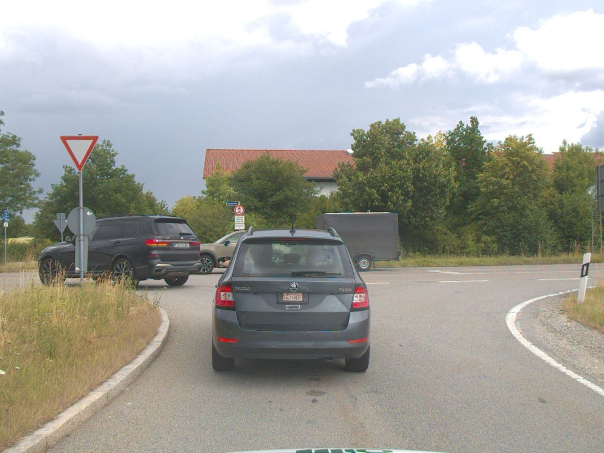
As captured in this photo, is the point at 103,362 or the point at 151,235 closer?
the point at 103,362

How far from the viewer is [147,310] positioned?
32.1 feet

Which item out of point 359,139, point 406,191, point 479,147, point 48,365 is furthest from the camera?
point 479,147

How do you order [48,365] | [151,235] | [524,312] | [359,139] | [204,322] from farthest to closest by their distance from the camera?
[359,139]
[151,235]
[524,312]
[204,322]
[48,365]

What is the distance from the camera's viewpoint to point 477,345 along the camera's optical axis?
787 centimetres

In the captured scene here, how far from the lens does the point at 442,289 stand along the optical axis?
14679mm

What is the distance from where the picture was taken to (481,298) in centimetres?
1273

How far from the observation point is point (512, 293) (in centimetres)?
1360

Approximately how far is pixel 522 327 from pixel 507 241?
2884 cm

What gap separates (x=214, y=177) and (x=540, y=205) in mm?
23818

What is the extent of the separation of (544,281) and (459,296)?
4.49 meters

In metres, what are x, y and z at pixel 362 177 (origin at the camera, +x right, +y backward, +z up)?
(3.54, -35.78, 2.76)

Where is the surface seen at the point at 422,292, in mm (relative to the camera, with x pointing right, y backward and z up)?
(2770, -14003, -1452)

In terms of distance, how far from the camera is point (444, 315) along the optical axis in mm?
10447

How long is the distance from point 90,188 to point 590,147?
38605 millimetres

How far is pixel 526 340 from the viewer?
8.27 meters

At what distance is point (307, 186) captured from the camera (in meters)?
44.0

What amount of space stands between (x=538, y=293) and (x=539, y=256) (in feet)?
62.5

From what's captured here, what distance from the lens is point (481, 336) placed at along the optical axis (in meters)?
8.52

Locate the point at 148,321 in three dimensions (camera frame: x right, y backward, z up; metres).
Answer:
(-2.12, -8.49, -1.25)

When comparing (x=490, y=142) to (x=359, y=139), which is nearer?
(x=359, y=139)

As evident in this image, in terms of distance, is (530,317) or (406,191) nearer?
(530,317)

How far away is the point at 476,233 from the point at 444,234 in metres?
2.25
